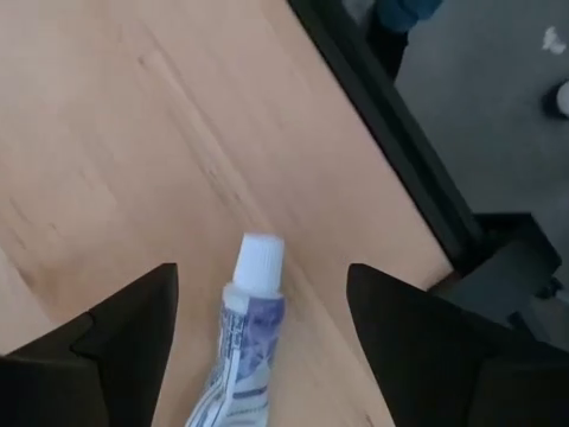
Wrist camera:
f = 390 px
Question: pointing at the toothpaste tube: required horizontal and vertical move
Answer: left by 0.009 meters / down by 0.051 meters

